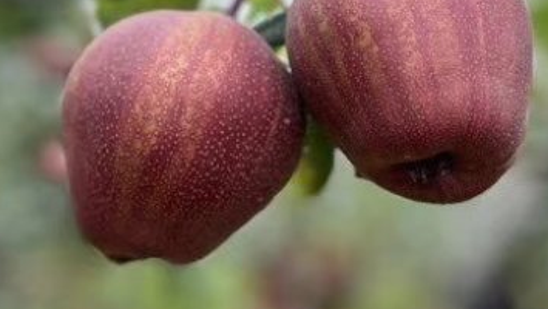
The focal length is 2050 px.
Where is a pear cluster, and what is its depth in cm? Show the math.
Position in the image: (349, 71)
Edge pixels: (67, 169), (530, 30)
Apparent size = √((530 − 67)² + (169 − 30)²) = 483 px
True size ≈ 13.5 cm
Depth = focal length × true size / apparent size = 2050 × 13.5 / 483 = 57.3 cm
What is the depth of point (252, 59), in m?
0.582
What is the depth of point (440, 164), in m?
0.568
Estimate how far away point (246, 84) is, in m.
0.576
